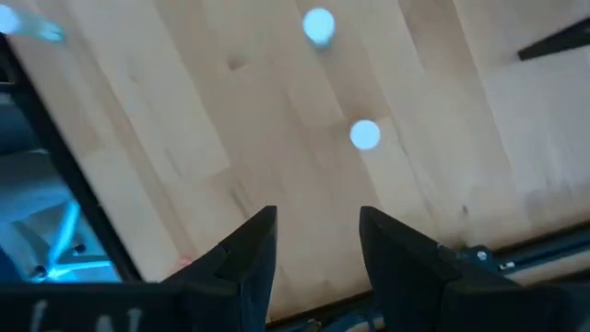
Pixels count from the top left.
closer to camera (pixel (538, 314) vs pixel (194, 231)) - Pixel (538, 314)
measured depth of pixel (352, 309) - 14.1 inches
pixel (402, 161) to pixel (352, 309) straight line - 7.3 inches
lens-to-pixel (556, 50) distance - 11.3 inches
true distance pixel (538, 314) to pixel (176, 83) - 14.4 inches
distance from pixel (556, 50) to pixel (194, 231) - 17.2 inches
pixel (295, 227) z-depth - 14.3 inches
